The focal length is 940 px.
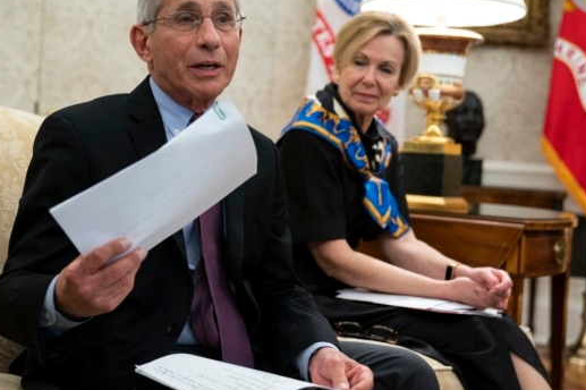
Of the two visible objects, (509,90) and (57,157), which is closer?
(57,157)

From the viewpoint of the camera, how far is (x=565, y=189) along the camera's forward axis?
5080mm

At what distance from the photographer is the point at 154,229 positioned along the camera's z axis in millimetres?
1377

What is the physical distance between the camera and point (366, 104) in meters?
2.77

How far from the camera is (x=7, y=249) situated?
1931 mm

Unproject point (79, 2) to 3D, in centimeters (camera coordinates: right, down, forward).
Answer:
(-95, -86, 420)

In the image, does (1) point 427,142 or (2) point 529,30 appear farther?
(2) point 529,30

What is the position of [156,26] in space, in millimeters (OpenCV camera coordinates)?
(-259, -320, 1790)

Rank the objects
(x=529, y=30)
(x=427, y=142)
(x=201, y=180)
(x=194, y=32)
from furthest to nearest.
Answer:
(x=529, y=30) > (x=427, y=142) > (x=194, y=32) > (x=201, y=180)

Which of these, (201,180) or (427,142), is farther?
(427,142)

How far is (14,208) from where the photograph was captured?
195 centimetres

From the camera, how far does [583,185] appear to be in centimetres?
479

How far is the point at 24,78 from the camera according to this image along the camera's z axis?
407cm

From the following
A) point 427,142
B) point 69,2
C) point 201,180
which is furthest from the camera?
point 69,2

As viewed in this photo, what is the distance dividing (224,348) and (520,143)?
3.74 metres

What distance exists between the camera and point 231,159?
1454 millimetres

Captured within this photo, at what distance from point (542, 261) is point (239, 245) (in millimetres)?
1589

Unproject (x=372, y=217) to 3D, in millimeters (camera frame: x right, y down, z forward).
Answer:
(229, 64, 2724)

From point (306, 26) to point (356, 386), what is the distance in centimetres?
332

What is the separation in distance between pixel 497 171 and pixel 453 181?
1839 mm

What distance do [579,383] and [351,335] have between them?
7.66ft

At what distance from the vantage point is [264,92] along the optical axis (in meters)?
4.76

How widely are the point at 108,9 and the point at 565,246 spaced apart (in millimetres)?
2298
